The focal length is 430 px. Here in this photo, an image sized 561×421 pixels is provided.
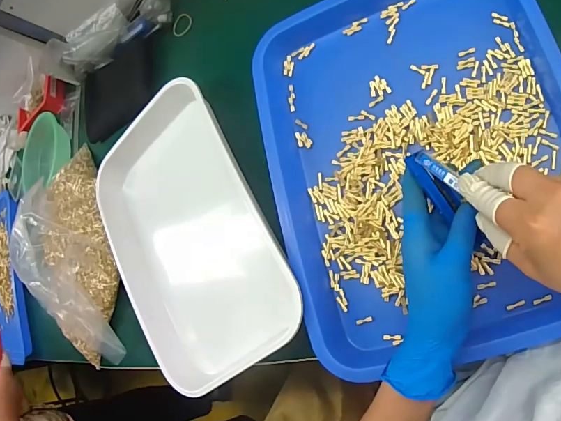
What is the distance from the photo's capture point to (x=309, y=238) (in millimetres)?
434

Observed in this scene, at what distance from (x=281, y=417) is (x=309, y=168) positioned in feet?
2.05

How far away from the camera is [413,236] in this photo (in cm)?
29.9

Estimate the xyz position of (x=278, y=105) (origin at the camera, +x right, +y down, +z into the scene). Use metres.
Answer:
(-0.005, -0.114, 0.464)

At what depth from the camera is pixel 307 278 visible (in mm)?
415

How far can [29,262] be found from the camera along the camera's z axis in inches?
22.49

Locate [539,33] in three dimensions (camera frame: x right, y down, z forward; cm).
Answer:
(22.3, -16.0, 30.5)

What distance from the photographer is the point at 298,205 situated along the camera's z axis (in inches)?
17.22

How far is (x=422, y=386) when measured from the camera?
29.3 centimetres

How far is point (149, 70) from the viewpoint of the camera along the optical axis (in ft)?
1.94

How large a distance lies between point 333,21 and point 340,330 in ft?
1.09

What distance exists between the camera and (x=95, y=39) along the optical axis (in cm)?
59.5

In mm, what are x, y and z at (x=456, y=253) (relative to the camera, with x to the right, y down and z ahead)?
(123, 31, 284)

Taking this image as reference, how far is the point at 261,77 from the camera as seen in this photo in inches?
18.20
